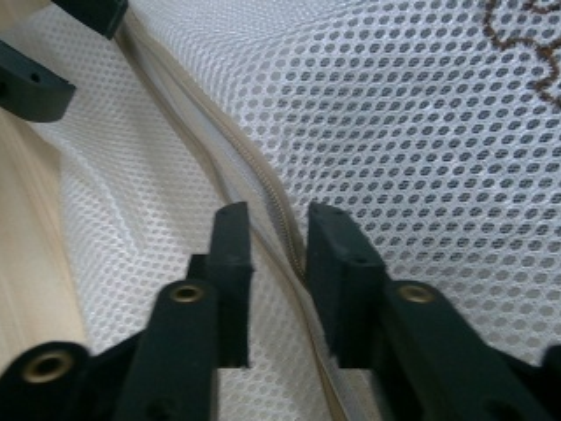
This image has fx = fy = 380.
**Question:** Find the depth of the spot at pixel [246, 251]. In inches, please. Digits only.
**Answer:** 3.0

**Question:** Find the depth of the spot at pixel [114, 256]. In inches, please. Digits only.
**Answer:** 6.3

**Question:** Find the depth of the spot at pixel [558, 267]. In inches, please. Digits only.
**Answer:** 4.7

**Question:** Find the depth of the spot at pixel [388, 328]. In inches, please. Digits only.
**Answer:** 2.7

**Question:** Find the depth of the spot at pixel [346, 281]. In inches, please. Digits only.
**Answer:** 3.0

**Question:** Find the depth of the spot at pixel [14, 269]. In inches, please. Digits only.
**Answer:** 6.3

